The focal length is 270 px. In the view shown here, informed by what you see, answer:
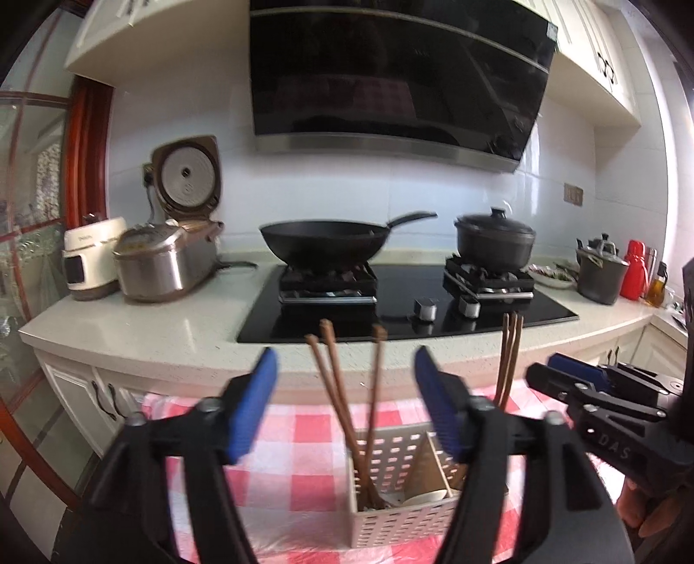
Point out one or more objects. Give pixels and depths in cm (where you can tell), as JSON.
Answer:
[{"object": "white spoon", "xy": [427, 496], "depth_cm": 14.2}, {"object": "red-and-white checked cloth", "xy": [303, 438], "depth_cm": 34.9}, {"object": "white perforated utensil basket", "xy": [403, 526]}]

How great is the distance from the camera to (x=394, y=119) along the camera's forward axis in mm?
661

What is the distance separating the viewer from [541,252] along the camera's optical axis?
1.013m

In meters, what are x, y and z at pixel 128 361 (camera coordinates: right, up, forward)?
(-0.385, -0.134, 0.343)

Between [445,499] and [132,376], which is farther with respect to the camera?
[132,376]

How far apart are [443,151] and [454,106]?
0.163 meters

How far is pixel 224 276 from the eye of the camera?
2.444 feet

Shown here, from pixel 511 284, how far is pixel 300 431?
607mm

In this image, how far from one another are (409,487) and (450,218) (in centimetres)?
89.9

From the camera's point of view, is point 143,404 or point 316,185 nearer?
point 143,404

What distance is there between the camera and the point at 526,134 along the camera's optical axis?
2.156ft

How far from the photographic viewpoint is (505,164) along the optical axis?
76.7cm

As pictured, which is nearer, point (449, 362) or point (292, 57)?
point (449, 362)

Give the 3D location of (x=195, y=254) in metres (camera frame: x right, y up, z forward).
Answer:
(-0.384, 0.079, 0.608)

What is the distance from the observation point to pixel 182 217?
2.491 ft

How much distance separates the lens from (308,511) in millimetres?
234

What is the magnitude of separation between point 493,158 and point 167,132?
1.179 m

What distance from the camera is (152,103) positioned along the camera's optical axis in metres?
0.647
